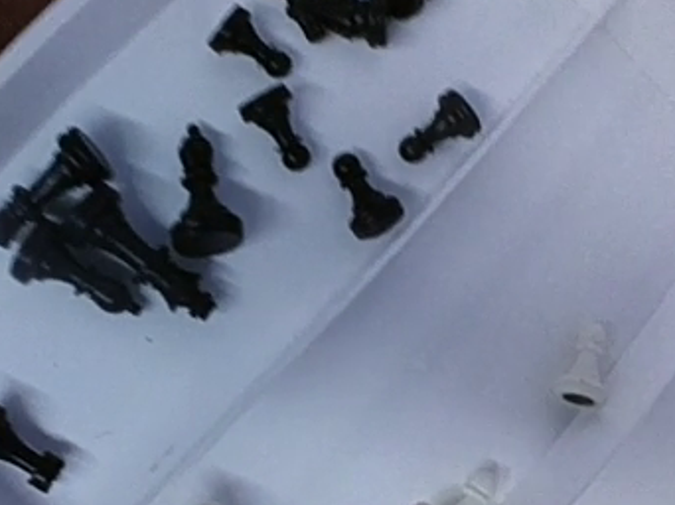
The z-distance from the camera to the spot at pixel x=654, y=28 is 193 mm.
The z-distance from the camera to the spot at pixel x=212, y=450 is 179 mm.
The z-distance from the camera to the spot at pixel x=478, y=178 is 200 mm.
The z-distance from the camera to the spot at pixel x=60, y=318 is 177 mm.
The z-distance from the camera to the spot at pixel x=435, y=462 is 188 mm.
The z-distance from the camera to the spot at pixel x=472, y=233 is 198 mm.
